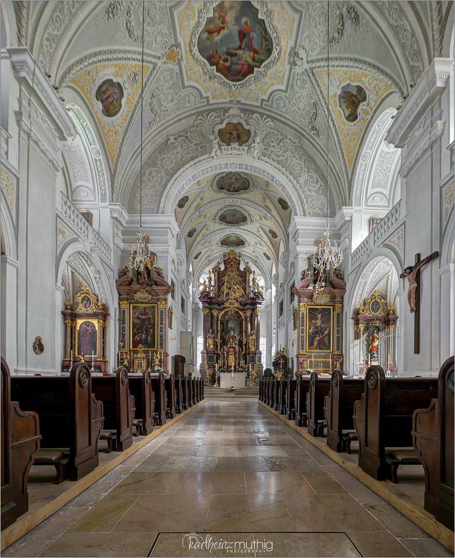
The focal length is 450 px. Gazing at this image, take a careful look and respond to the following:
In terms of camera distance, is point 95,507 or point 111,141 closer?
point 95,507

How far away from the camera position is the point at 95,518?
315cm

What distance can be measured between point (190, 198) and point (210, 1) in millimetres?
9079

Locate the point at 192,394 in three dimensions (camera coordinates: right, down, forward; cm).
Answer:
(-105, 350, 1352)

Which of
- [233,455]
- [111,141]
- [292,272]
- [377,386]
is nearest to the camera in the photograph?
[377,386]

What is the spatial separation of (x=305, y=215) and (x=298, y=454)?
42.1 ft

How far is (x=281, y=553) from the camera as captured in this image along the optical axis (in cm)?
260

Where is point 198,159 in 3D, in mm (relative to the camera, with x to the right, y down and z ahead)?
(-1118, -4642, 17453)

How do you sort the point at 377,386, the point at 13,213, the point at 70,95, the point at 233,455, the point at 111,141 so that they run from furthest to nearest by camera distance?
the point at 111,141 > the point at 70,95 > the point at 13,213 > the point at 233,455 > the point at 377,386

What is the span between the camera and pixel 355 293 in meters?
15.0

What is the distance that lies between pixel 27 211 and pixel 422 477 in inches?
306

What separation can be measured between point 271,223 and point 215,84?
9394 mm

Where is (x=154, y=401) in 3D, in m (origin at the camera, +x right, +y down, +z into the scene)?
(-1.22, 2.05, 7.52)

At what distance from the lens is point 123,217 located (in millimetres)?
16281

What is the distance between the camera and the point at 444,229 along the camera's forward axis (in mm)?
8055

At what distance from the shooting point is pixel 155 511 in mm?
3275

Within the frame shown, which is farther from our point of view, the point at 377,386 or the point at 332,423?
the point at 332,423

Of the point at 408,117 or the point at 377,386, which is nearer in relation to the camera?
the point at 377,386

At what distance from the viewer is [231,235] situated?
29344mm

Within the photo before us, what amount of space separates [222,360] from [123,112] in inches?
727

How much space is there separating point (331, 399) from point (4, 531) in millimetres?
3774

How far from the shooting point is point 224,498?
11.8ft

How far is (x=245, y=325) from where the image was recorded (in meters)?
30.2
